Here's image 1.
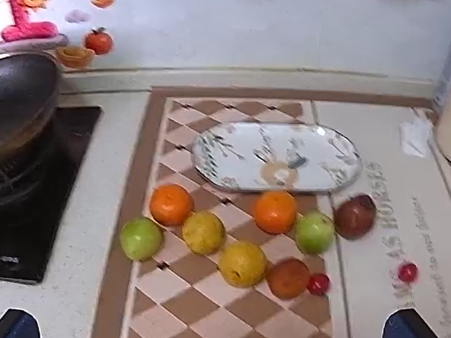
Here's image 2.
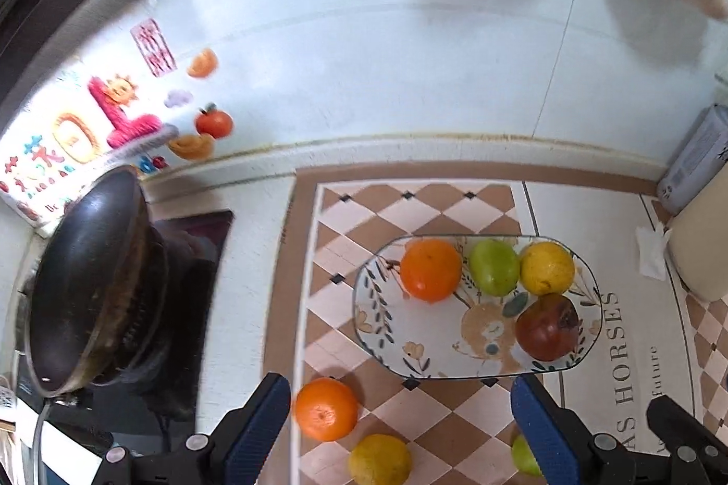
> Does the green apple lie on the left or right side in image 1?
Right
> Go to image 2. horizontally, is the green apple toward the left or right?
Right
